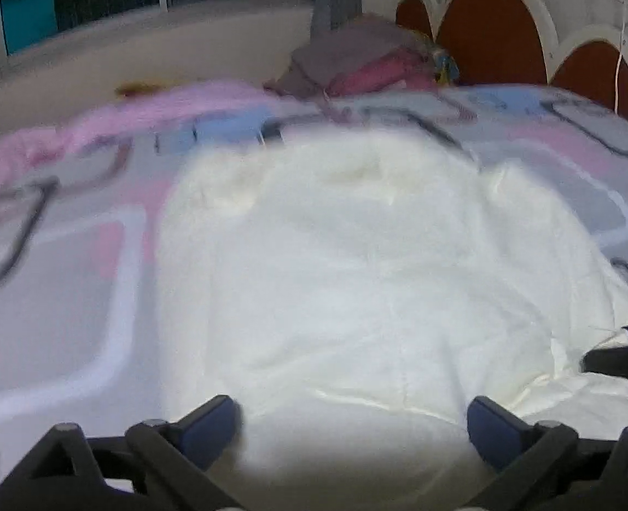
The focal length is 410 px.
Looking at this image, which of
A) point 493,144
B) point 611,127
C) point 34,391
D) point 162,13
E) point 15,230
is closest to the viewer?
point 34,391

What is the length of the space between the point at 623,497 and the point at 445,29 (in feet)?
5.948

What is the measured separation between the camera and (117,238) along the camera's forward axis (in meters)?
0.345

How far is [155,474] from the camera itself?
0.068m

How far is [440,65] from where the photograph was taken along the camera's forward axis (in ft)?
4.484

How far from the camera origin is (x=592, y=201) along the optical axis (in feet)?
1.294

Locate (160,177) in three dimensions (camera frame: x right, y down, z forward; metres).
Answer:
(-0.182, -0.095, 0.454)

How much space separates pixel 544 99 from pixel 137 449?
92.8 cm

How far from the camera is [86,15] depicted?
1.354 m

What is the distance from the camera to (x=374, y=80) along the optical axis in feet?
4.388

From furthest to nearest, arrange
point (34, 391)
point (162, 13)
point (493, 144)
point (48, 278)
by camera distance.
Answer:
point (162, 13) > point (493, 144) > point (48, 278) > point (34, 391)

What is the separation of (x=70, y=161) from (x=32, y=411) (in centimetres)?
46.4

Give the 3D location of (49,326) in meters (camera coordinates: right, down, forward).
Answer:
(-0.201, 0.045, 0.256)

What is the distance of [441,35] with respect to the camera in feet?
4.952

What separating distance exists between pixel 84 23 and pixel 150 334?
5.954 feet

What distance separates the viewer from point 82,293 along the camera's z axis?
28.3 centimetres

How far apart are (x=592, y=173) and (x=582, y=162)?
3.5 centimetres

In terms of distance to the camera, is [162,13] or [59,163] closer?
[59,163]

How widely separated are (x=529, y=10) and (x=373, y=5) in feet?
2.881

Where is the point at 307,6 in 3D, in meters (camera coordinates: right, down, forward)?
(-0.066, -1.202, 1.697)

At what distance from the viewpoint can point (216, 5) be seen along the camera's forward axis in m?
1.561

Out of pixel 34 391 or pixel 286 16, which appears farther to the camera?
pixel 286 16

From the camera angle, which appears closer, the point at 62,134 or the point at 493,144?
the point at 493,144
